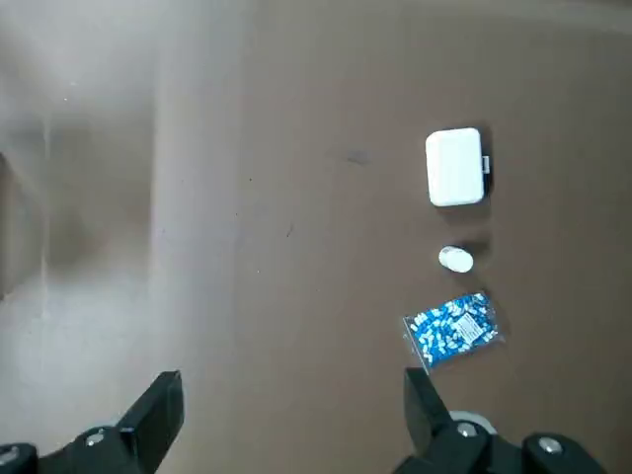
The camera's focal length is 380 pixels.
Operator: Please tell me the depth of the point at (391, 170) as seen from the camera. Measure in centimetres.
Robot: 57.9
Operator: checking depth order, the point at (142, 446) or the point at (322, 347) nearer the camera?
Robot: point at (142, 446)
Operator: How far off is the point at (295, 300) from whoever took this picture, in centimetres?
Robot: 59.5
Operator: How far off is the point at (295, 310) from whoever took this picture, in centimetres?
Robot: 59.7
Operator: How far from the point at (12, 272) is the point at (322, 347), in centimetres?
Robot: 49.5
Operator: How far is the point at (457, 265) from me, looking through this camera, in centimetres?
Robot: 54.3
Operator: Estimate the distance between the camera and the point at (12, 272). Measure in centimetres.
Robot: 58.7
